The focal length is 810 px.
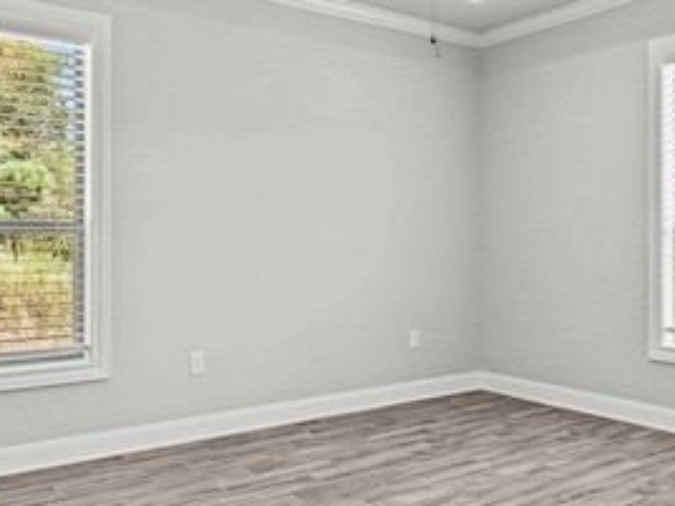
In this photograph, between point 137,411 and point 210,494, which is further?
point 137,411

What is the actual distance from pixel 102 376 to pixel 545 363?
300 centimetres

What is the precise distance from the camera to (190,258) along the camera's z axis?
4.95 meters

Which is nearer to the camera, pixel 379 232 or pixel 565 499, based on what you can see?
pixel 565 499

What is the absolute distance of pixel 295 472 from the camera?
4.28 metres

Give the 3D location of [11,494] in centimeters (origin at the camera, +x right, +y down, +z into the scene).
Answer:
(-150, 112, 406)

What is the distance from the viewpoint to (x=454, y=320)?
623cm

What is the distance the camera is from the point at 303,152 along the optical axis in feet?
17.7

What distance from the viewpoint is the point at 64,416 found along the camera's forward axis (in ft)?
15.0

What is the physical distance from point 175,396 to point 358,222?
1689 millimetres

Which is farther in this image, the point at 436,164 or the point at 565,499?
the point at 436,164

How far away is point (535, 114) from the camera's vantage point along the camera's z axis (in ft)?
19.1

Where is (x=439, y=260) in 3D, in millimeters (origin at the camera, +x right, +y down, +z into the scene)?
(783, 49, 6126)

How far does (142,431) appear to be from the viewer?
4.79 meters

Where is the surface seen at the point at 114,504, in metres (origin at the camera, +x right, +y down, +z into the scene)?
(-0.99, 1.12, 3.87)

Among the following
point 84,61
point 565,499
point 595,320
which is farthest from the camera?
point 595,320

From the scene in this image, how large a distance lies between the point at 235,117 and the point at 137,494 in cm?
228

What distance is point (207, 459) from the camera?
4.57 m

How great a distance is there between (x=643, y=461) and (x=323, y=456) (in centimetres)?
171

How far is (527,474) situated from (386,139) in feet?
8.63

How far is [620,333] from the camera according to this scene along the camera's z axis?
5239 mm

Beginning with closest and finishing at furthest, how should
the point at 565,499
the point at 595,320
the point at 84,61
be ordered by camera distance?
the point at 565,499
the point at 84,61
the point at 595,320

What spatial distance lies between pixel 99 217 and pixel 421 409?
2.52m
